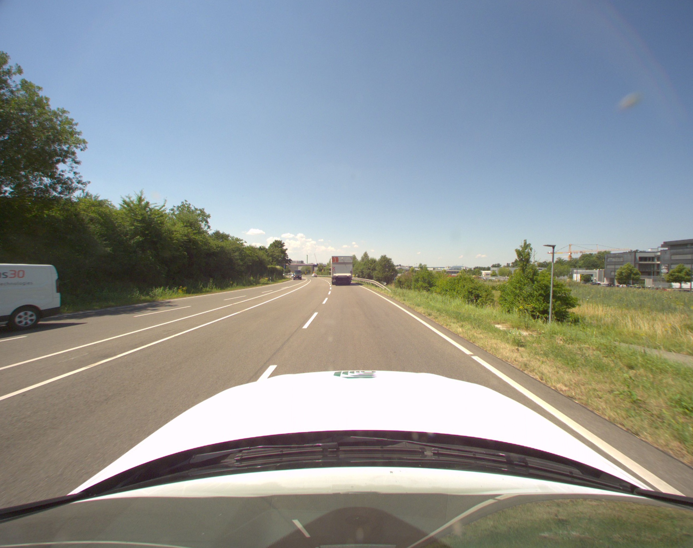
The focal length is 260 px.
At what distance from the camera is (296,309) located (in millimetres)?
11270

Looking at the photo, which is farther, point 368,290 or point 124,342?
point 368,290

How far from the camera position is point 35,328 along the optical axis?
8022 mm

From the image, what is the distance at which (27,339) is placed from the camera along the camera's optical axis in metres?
6.54

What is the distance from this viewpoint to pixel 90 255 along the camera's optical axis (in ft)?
57.8

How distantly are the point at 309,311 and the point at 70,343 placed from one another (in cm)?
676

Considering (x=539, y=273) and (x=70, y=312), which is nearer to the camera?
(x=70, y=312)

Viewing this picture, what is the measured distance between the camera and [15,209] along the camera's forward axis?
43.1 ft

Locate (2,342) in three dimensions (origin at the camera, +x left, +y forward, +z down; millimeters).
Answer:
(8324, 6189, 1649)

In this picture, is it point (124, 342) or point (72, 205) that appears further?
point (72, 205)

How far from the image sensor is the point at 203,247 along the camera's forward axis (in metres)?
27.6

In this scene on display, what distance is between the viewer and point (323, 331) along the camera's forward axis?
6.99m

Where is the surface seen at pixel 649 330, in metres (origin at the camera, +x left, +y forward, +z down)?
(-15.09, 13.12, 2.92)

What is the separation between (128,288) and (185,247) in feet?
27.3

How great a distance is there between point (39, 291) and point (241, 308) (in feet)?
20.2

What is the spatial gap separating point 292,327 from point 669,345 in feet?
49.5

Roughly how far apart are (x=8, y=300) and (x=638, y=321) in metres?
27.1

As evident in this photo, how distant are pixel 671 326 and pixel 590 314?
6131 millimetres

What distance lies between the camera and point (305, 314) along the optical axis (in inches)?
395

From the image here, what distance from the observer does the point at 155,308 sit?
1250cm

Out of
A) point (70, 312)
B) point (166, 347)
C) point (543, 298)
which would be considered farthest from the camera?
point (543, 298)

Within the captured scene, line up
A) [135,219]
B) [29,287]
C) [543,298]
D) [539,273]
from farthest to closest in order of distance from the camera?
[135,219] > [539,273] > [543,298] > [29,287]

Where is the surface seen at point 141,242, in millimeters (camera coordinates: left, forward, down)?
(17204, 21246, -2440)
